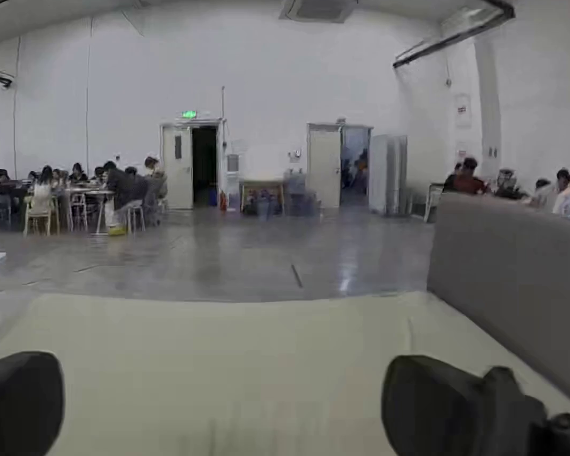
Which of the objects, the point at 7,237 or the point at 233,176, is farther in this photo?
the point at 233,176

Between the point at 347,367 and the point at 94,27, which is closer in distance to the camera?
the point at 347,367

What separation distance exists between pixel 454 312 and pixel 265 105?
21.724 feet

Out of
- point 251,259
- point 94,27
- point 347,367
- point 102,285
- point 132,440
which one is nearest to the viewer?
point 132,440

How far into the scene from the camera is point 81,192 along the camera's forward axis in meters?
4.377

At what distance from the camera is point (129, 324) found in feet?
3.440

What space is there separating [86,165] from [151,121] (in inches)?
79.46

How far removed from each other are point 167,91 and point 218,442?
24.111ft

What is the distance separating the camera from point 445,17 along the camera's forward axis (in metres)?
6.504

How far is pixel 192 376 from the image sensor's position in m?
0.805

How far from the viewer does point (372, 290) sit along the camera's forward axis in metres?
2.840

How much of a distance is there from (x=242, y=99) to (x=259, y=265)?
481.3 cm

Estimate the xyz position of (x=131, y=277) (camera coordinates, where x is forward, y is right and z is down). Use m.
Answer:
(2.809, -1.561, 0.527)

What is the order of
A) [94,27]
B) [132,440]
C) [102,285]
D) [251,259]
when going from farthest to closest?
[94,27] → [251,259] → [102,285] → [132,440]

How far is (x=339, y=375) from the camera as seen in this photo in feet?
2.818

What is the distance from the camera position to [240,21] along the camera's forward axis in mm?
6263

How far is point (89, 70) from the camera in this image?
226.56 inches

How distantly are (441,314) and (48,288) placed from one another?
311.5cm

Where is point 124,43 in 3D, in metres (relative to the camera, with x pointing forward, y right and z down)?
(5.809, -3.790, -4.619)

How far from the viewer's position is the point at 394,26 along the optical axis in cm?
686.9

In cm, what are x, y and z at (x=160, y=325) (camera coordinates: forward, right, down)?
(107.8, -47.6, 38.9)

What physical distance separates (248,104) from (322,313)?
649.0cm

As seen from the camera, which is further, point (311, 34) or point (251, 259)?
point (311, 34)
